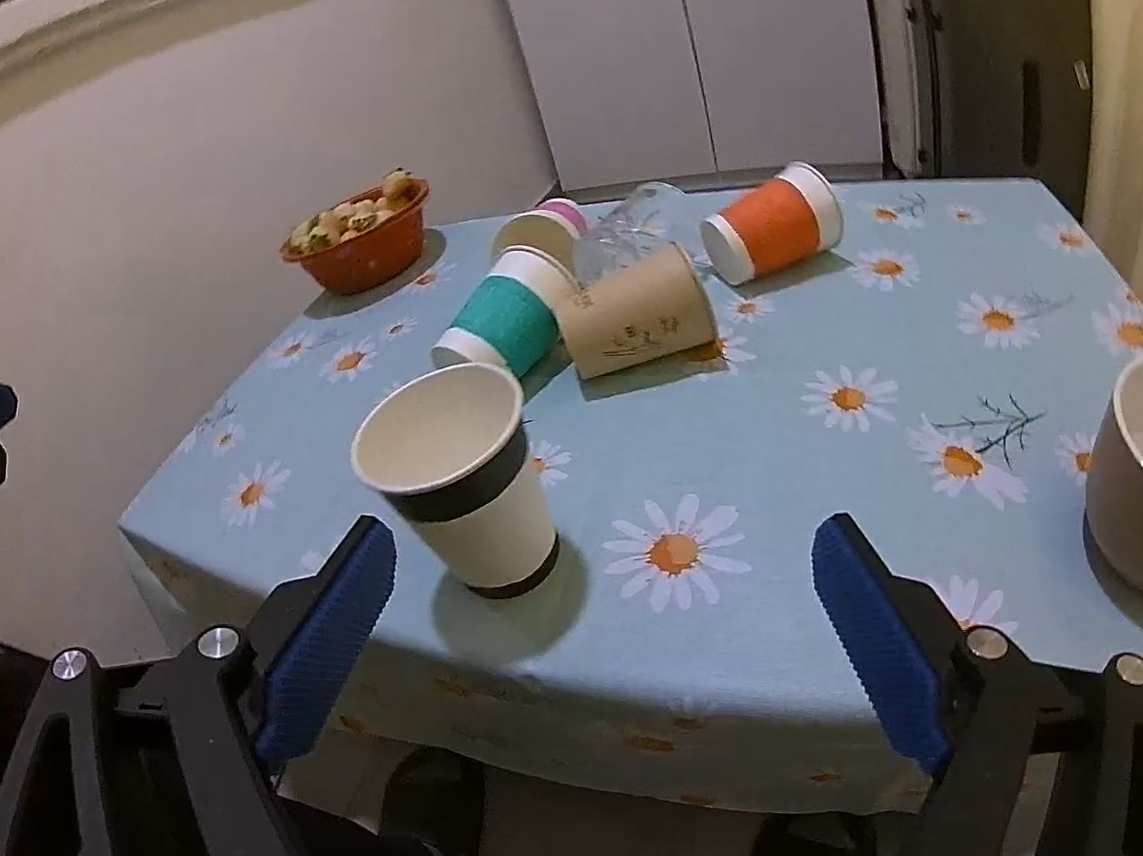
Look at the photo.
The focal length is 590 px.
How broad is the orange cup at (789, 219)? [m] 0.061 m
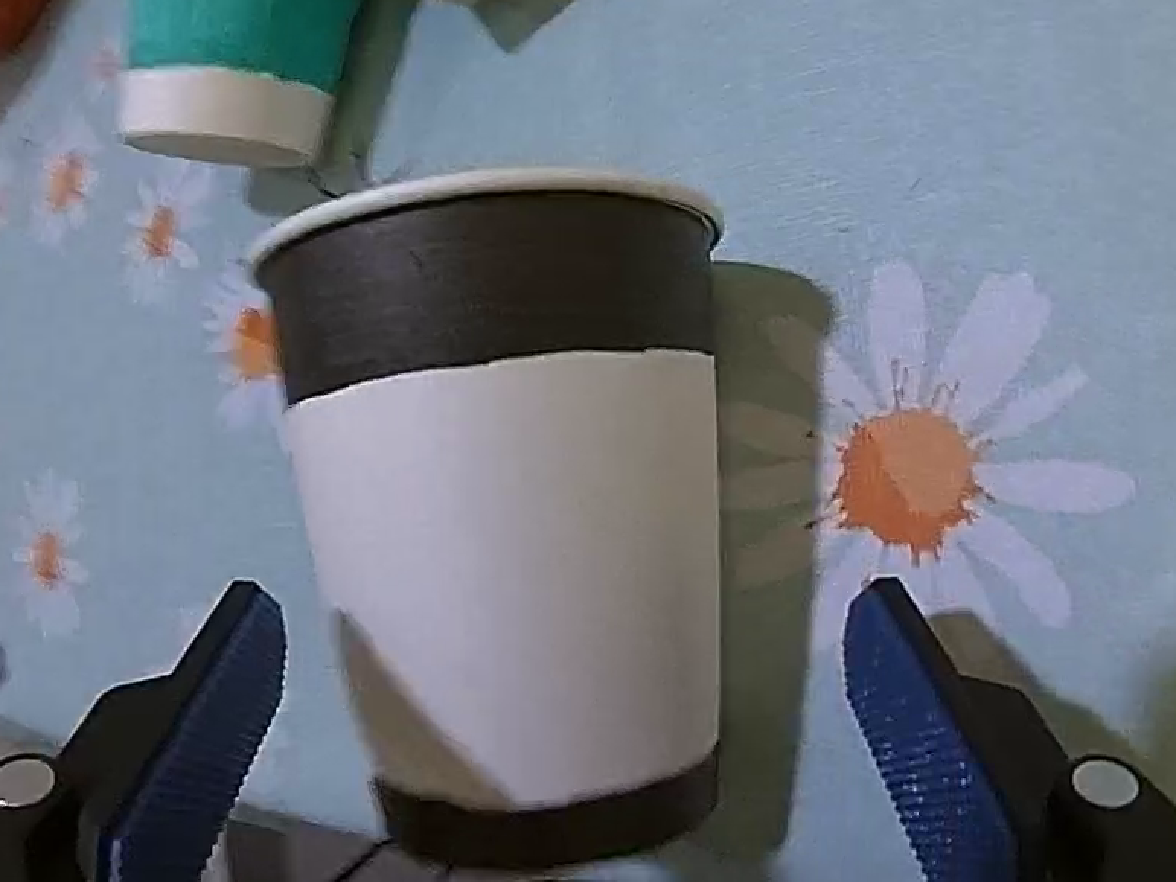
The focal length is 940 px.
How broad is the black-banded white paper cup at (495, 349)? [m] 0.059 m
